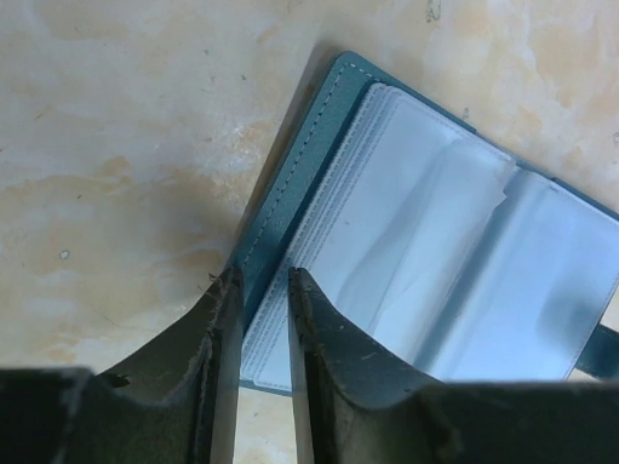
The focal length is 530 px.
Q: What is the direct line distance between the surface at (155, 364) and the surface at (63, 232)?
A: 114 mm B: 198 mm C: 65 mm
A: C
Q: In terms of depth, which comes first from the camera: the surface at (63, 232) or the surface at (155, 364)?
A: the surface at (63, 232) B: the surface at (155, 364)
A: B
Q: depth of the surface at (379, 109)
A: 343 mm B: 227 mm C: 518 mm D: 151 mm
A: D
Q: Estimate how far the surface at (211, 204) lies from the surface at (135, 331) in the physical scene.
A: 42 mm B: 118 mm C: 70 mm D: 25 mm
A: A
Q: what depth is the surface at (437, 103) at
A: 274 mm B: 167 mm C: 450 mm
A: B
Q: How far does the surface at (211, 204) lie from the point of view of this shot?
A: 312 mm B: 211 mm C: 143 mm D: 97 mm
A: C
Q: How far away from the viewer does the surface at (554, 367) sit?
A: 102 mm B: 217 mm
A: B
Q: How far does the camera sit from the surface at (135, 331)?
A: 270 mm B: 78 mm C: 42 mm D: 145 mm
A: D
